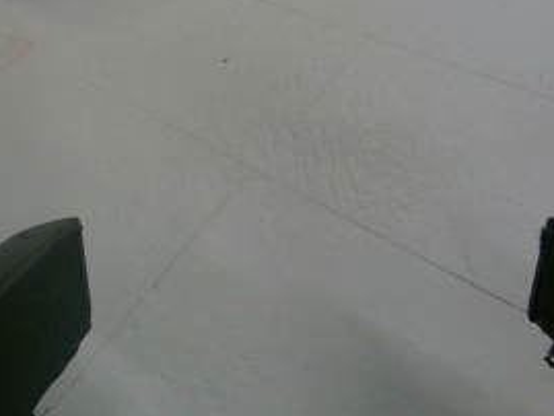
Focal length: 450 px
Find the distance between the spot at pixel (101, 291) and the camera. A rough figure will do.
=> Roughly 156 mm.
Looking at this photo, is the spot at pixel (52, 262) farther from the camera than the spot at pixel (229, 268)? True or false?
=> False.
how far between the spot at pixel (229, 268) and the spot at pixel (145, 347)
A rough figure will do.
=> Roughly 38 mm.
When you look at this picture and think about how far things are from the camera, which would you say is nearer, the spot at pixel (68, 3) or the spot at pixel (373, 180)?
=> The spot at pixel (373, 180).
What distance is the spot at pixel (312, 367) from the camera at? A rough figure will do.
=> Roughly 138 mm.
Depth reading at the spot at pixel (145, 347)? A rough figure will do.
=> Roughly 145 mm.
